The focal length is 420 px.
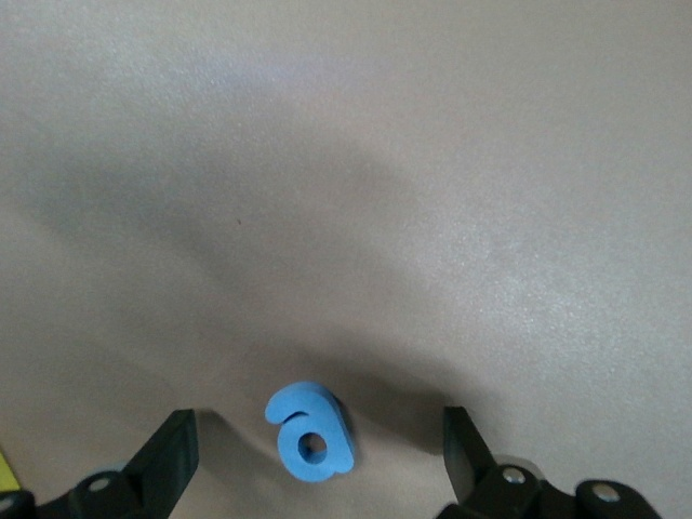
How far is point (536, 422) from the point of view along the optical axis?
0.479 feet

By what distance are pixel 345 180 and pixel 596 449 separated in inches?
5.08

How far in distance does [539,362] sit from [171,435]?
123 mm

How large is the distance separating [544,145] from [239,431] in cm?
14.6

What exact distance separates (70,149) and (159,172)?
3.3 cm

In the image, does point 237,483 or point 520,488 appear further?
point 237,483

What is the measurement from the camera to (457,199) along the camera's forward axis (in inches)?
5.56

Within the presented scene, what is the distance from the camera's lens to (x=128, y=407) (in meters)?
0.152

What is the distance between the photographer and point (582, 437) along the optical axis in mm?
146

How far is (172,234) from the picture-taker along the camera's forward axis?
14.6 cm

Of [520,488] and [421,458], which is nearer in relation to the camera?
[520,488]

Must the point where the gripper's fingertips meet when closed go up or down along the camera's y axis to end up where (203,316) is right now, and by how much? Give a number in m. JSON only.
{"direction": "up", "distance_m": 0.040}

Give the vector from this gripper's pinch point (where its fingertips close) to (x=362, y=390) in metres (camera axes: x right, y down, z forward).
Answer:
(0.016, -0.014, -0.016)

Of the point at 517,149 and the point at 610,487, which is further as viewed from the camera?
the point at 517,149

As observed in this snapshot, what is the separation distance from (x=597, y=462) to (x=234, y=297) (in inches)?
5.54

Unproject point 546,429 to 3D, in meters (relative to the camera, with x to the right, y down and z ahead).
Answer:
(0.070, 0.059, 0.146)

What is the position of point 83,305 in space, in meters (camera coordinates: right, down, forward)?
(-0.095, 0.016, 0.149)

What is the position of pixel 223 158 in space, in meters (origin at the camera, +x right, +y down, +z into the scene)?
(-0.043, -0.035, 0.143)

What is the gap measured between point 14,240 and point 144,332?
0.057 meters

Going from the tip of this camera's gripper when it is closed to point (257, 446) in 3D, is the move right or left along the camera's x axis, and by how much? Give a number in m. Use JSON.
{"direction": "left", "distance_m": 0.022}

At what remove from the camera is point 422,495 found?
15.0 centimetres

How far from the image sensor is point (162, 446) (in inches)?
4.83

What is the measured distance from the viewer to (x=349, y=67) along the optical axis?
0.139m

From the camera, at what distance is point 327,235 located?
0.144 meters

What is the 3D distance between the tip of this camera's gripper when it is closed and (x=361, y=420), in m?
0.022
